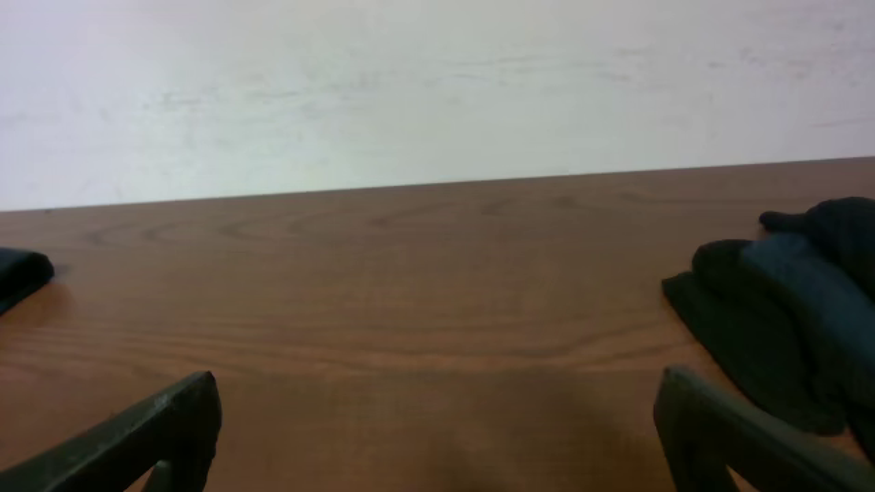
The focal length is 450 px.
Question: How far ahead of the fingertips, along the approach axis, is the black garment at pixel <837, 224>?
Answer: 0.254 m

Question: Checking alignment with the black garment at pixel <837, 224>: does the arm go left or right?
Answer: Right

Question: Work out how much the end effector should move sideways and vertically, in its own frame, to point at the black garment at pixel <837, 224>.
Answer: Right 0.318 m and down 0.059 m

